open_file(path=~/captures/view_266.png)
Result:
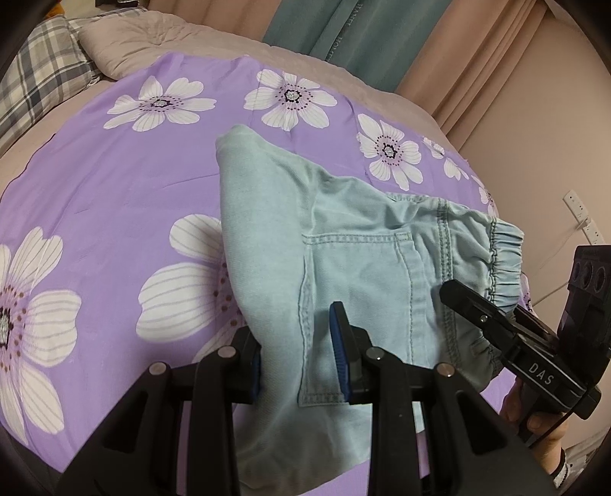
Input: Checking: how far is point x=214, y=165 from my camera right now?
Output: ~315 millimetres
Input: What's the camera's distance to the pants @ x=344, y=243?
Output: ~147 millimetres
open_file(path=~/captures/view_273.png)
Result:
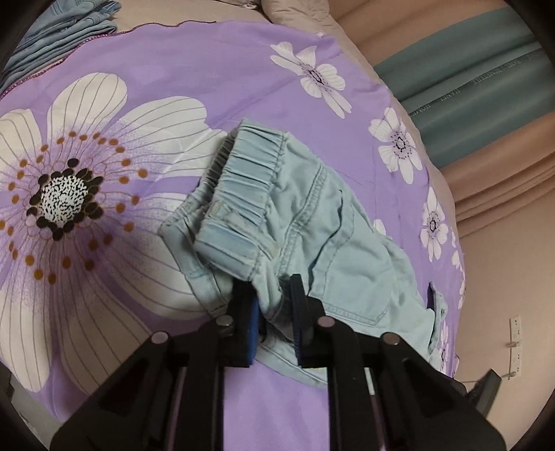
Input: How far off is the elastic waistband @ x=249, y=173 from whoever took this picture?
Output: ~119 millimetres
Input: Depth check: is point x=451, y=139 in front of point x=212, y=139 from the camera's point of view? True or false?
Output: false
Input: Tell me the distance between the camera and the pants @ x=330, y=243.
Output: ~139 millimetres
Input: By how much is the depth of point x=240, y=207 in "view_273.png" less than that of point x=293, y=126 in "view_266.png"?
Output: 364 millimetres
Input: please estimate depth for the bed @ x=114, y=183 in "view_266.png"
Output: ~223 millimetres
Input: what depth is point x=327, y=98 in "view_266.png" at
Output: ~530 millimetres
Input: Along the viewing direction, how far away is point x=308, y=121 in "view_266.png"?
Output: ~499 millimetres
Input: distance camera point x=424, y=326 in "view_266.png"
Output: ~136 millimetres
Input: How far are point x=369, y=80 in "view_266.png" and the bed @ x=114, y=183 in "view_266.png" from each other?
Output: ~1386 millimetres
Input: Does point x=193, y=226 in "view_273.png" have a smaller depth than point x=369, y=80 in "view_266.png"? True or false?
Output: true
